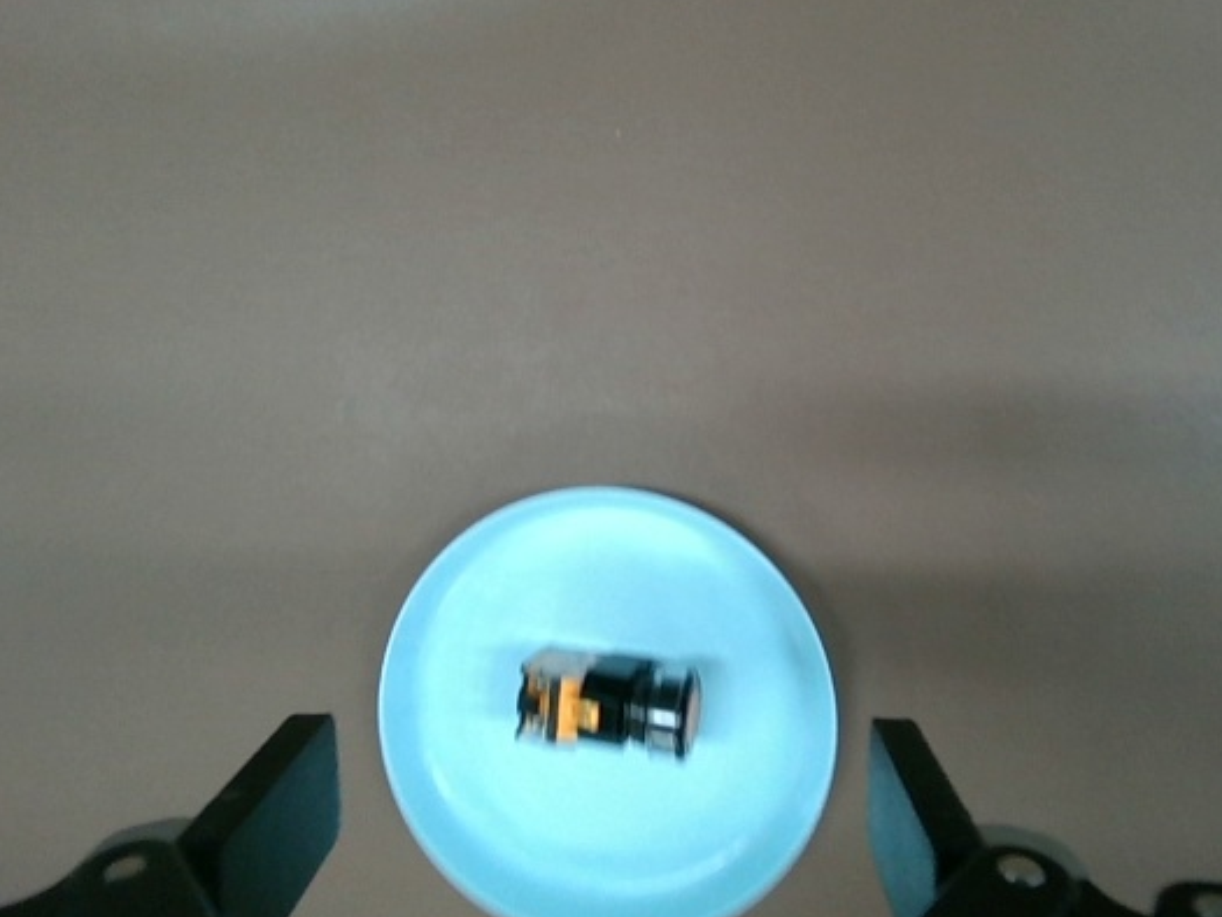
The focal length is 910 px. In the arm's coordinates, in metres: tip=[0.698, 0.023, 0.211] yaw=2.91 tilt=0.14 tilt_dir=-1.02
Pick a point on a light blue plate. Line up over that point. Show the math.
Light blue plate: at (597, 846)
Where the gripper would land: (685, 585)
Gap right in the picture ≈ -0.040 m
Gap up in the picture ≈ -0.111 m
Picture right, in the arm's axes = (cos(yaw), sin(yaw)) = (cos(2.91), sin(2.91)) = (-0.973, 0.230)
Picture up, in the arm's axes = (-sin(yaw), cos(yaw)) = (-0.230, -0.973)
Move = gap right * picture right + gap up * picture up = -0.040 * (-0.973, 0.230) + (-0.111) * (-0.230, -0.973) = (0.064, 0.099) m
Goal = tip + move = (0.698, 0.023) + (0.064, 0.099) = (0.762, 0.122) m
Length of the move = sqrt(0.064^2 + 0.099^2) = 0.118 m
Lined up already (within 0.02 m)? 0.118 >= 0.02, so no
